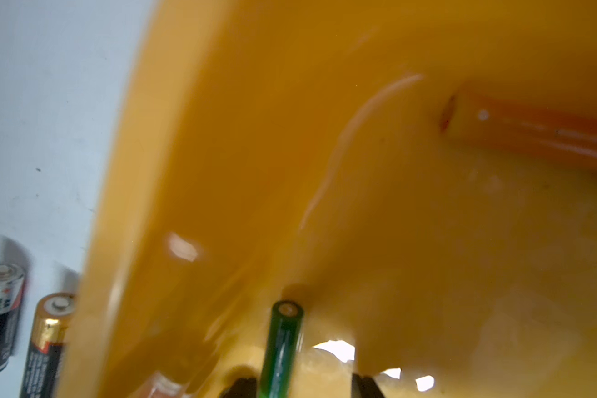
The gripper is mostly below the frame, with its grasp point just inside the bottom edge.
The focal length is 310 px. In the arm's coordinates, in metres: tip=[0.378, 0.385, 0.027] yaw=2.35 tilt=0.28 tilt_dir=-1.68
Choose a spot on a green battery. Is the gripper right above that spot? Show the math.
Green battery: pixel (280, 364)
Where the gripper would land: (306, 365)
Error right in the picture ≈ -0.008 m
Error up in the picture ≈ 0.005 m
Picture right, in the arm's axes = (cos(yaw), sin(yaw)) = (cos(2.35), sin(2.35)) = (-0.703, 0.711)
Picture up, in the arm's axes = (-sin(yaw), cos(yaw)) = (-0.711, -0.703)
Move = error right × picture right + error up × picture up = -0.008 × (-0.703, 0.711) + 0.005 × (-0.711, -0.703) = (0.002, -0.009) m
Goal = tip + move = (0.378, 0.385) + (0.002, -0.009) = (0.380, 0.376) m
Length of the move = √(0.002² + (-0.009)²) = 0.009 m
Lined up (within 0.02 m)? 0.009 < 0.02, so yes
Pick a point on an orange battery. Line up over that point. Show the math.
Orange battery: pixel (547, 138)
Where the gripper would land: (306, 365)
Error right in the picture ≈ 0.058 m
Error up in the picture ≈ 0.072 m
Picture right, in the arm's axes = (cos(yaw), sin(yaw)) = (cos(2.35), sin(2.35)) = (-0.703, 0.711)
Picture up, in the arm's axes = (-sin(yaw), cos(yaw)) = (-0.711, -0.703)
Move = error right × picture right + error up × picture up = 0.058 × (-0.703, 0.711) + 0.072 × (-0.711, -0.703) = (-0.092, -0.009) m
Goal = tip + move = (0.378, 0.385) + (-0.092, -0.009) = (0.286, 0.376) m
Length of the move = √((-0.092)² + (-0.009)²) = 0.092 m
Already lined up (within 0.02 m)? 0.092 ≥ 0.02, so no
